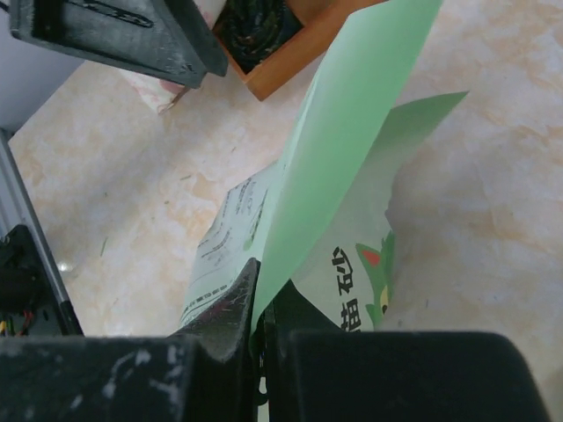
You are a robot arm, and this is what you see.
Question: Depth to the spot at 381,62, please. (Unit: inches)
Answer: 3.7 inches

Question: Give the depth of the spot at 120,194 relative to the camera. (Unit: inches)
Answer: 20.1 inches

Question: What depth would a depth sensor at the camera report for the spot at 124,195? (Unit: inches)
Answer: 20.0 inches

